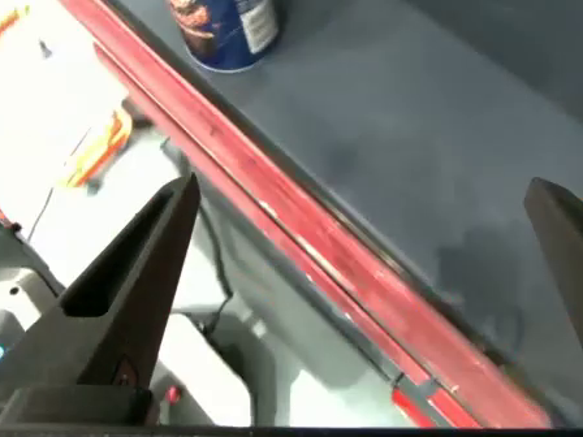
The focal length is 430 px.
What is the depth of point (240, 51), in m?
0.28
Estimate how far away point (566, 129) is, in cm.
27.2
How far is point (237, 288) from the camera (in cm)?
119.3
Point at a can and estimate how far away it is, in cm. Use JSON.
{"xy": [220, 1], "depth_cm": 25.0}
